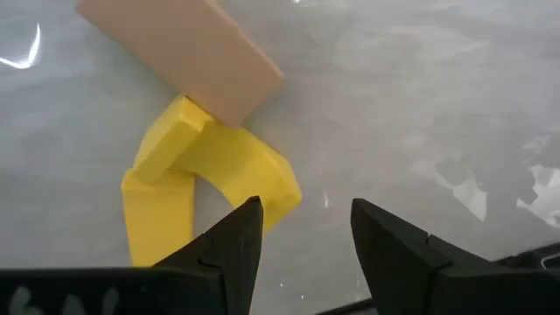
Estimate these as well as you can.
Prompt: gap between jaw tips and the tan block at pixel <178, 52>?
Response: 7.2 cm, roughly.

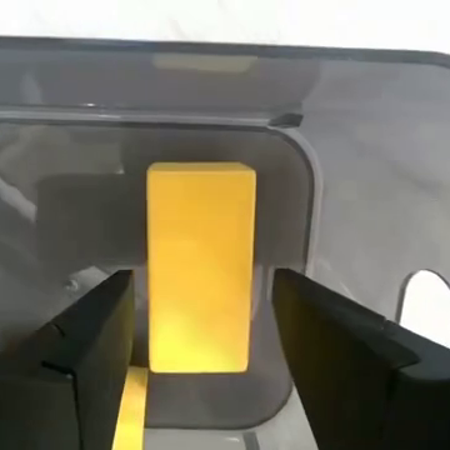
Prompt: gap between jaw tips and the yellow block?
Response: 0.8 cm, roughly.

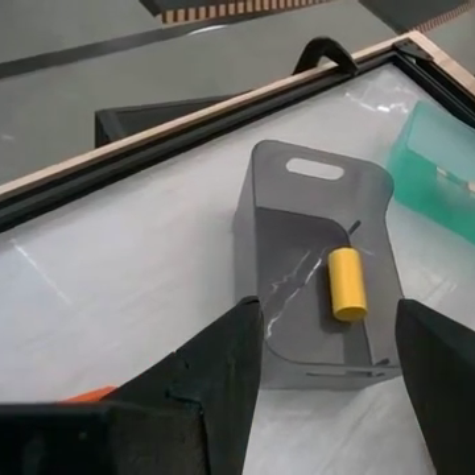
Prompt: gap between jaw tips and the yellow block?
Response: 26.7 cm, roughly.

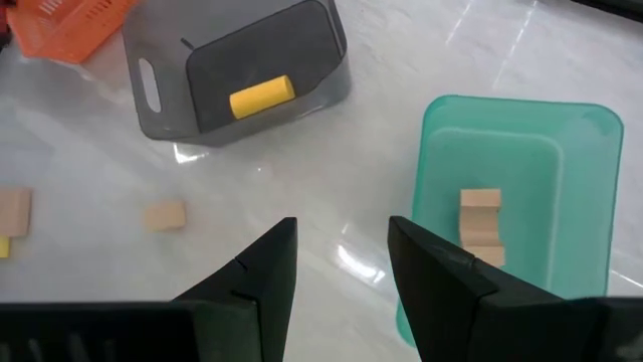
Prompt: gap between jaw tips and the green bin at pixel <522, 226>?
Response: 23.8 cm, roughly.

